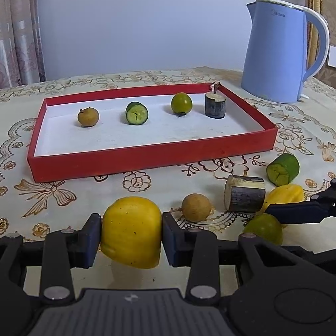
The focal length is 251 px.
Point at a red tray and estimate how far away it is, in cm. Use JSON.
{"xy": [153, 159], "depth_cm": 27.5}
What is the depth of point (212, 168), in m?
0.284
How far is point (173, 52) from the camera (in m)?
1.130
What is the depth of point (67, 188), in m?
0.259
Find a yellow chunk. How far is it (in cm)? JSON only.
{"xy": [131, 231], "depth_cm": 13.1}
